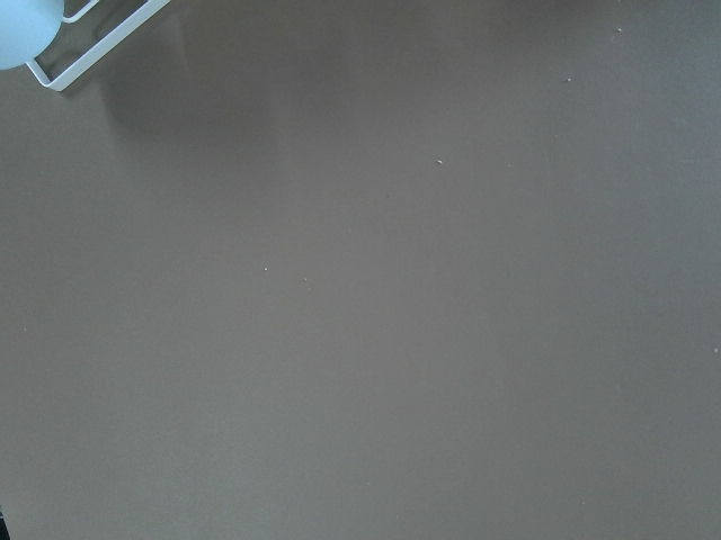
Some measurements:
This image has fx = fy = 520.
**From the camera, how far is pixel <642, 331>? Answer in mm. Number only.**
371

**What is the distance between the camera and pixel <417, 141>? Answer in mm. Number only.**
368

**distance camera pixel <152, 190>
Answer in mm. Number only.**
383

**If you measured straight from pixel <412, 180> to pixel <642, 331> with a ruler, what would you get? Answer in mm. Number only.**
195

